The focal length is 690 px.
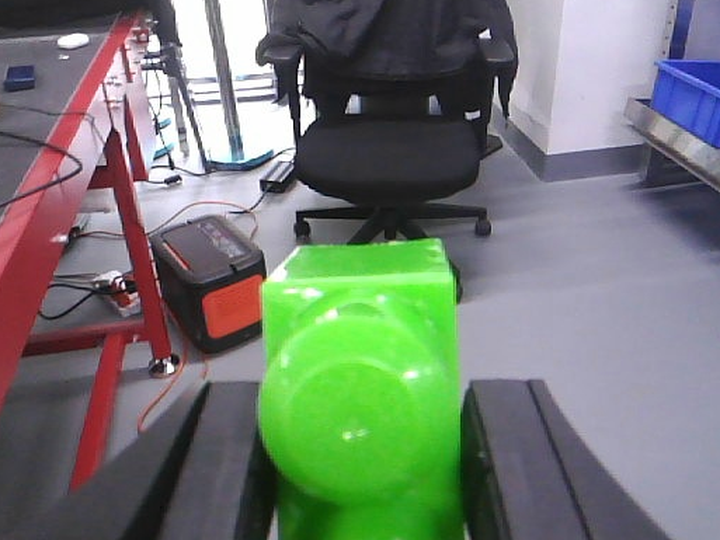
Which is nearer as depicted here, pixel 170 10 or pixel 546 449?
pixel 546 449

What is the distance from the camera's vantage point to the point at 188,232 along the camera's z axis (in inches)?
73.60

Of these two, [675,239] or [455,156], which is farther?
[675,239]

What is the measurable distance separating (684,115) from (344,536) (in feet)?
7.200

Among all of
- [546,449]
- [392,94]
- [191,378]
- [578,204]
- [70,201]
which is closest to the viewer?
[546,449]

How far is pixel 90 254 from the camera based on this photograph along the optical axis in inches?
88.92

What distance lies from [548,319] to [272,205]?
1.088 meters

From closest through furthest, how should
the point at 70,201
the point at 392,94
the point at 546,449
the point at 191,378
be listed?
the point at 546,449 < the point at 70,201 < the point at 191,378 < the point at 392,94

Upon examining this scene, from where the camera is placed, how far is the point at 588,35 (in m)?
2.201

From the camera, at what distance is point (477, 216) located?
7.214 ft

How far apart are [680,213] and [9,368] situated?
2.097 metres

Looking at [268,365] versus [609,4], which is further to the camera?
[609,4]

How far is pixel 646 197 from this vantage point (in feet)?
7.813

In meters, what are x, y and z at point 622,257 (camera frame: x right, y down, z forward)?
(0.786, -0.039, 2.092)

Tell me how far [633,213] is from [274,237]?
46.85 inches

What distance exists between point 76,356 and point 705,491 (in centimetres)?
150.8

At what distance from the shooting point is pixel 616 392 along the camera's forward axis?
164.2 centimetres

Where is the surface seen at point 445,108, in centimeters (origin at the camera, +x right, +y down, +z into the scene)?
(25.8, -48.9, 207.1)

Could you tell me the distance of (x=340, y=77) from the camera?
2000 mm

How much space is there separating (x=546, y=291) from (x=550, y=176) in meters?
0.673

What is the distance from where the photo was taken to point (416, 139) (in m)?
1.896

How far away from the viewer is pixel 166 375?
1766 millimetres

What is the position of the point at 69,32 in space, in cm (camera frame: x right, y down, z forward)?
(-68.9, -56.3, 161.6)
